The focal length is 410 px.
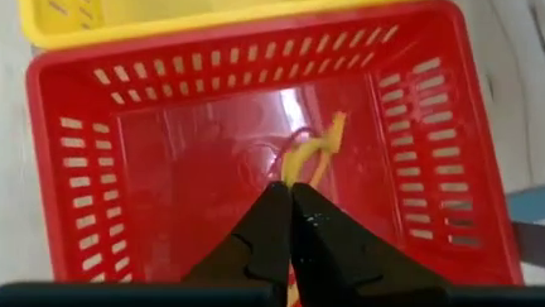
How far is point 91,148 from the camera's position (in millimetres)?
155

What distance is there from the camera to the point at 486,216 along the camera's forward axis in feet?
0.511

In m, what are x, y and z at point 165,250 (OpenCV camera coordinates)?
(-0.047, 0.043, 0.182)

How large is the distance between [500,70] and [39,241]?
0.781 feet

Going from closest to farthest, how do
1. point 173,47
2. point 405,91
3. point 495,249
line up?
point 173,47 → point 495,249 → point 405,91

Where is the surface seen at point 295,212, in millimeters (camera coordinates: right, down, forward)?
(5, 13, 90)

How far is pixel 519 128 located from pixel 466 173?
80 millimetres

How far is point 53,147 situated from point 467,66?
14.5 cm

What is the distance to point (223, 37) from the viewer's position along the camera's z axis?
5.33 inches

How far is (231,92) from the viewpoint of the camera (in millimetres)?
188

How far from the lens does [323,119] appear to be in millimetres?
195

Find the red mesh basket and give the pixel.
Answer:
[75, 172]

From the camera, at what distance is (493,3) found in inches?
8.56

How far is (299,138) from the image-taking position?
0.193 m

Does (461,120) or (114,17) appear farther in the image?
(114,17)

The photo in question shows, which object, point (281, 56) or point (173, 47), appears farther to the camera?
point (281, 56)

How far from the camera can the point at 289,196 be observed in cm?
9.7

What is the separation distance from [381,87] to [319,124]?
3.4cm
